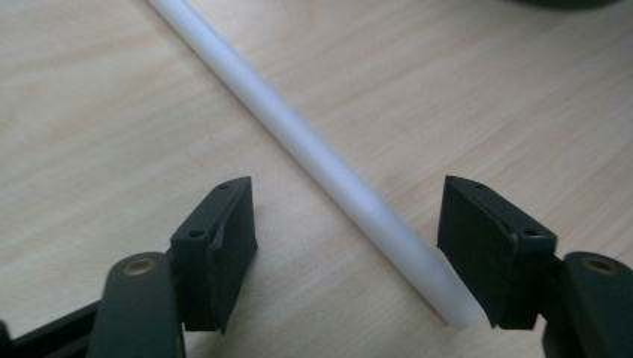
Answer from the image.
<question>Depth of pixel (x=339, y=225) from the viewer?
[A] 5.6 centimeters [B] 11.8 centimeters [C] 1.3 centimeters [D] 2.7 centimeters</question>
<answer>[B] 11.8 centimeters</answer>
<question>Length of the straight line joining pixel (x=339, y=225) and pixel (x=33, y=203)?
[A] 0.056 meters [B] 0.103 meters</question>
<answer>[B] 0.103 meters</answer>
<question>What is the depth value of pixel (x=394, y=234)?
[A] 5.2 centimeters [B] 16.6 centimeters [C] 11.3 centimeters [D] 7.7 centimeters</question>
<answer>[C] 11.3 centimeters</answer>
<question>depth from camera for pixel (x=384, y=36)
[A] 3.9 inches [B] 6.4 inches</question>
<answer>[B] 6.4 inches</answer>
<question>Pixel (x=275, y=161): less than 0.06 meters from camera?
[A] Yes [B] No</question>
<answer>[B] No</answer>
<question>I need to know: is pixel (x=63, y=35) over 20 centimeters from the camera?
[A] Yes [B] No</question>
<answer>[B] No</answer>
